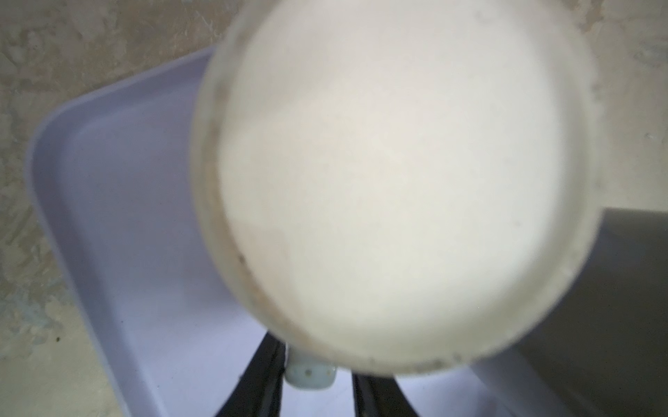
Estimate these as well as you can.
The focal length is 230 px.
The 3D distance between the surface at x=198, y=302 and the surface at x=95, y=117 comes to 10.5 centimeters.
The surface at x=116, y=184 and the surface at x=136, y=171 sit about 1.2 centimeters from each other.
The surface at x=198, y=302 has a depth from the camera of 13.1 centimeters.
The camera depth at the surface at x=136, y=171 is 12.6 centimeters.
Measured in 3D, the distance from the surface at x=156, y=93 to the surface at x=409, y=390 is 21.3 centimeters.
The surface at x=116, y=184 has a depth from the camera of 12.5 centimeters.
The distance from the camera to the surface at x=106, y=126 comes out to 12.3 centimeters.
